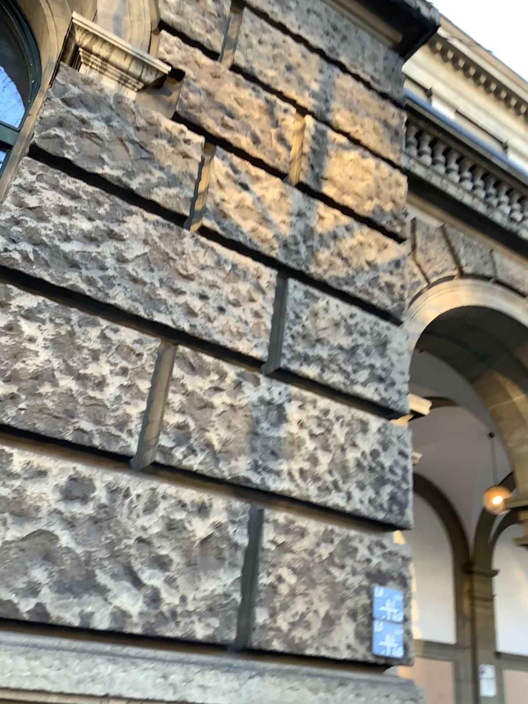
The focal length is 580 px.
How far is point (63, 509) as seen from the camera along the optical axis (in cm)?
173

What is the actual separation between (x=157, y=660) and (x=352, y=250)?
1.97 meters

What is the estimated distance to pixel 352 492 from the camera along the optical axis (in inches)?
92.0

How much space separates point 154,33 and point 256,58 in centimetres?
58

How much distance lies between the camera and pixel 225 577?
1927 millimetres

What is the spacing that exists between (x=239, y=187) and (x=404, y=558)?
5.70 ft

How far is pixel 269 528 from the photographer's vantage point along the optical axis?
209 centimetres

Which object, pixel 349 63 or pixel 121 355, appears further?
pixel 349 63

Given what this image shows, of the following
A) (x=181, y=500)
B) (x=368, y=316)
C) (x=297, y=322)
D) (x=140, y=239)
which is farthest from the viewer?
(x=368, y=316)

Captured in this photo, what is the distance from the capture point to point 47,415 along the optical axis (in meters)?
1.81

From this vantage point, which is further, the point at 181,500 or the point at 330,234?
the point at 330,234

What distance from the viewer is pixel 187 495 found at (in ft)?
6.45

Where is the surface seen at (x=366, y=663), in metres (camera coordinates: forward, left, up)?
(2.10, -0.37, -1.14)

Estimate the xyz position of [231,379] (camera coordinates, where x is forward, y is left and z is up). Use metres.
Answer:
(2.24, 0.12, -0.13)

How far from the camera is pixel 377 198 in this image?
3145mm

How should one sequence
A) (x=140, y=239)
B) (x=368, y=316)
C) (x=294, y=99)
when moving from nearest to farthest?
(x=140, y=239)
(x=368, y=316)
(x=294, y=99)

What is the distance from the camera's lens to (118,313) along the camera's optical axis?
2.09m

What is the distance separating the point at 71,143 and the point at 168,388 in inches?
39.2

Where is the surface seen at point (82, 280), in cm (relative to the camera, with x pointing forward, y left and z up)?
(204, 63, 22)

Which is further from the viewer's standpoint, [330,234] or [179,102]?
[330,234]

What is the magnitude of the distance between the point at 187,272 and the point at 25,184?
653 mm

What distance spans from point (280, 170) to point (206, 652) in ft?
6.81

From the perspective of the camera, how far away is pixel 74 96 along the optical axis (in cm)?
229
